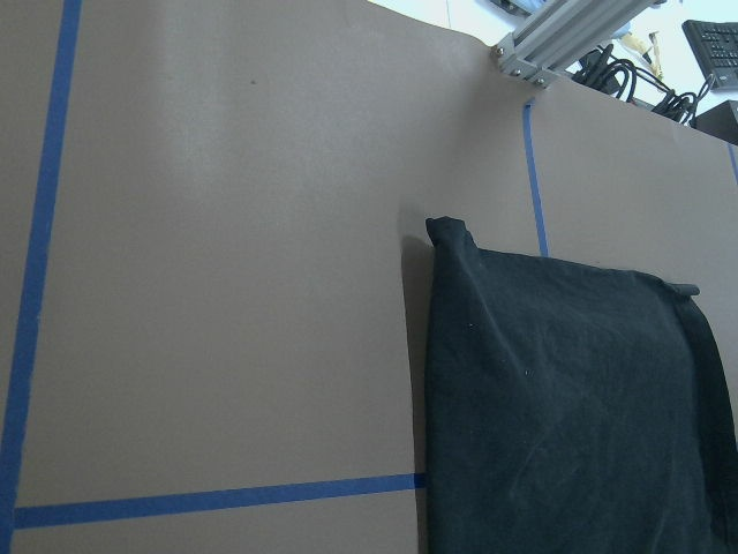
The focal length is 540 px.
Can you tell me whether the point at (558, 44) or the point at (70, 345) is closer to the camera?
That's the point at (70, 345).
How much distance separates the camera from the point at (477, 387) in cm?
The camera is 39.0 cm from the point at (477, 387).
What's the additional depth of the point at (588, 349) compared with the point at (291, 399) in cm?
By about 12.8 cm.
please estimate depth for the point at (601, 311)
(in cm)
The point at (601, 311) sits about 50.2 cm away.
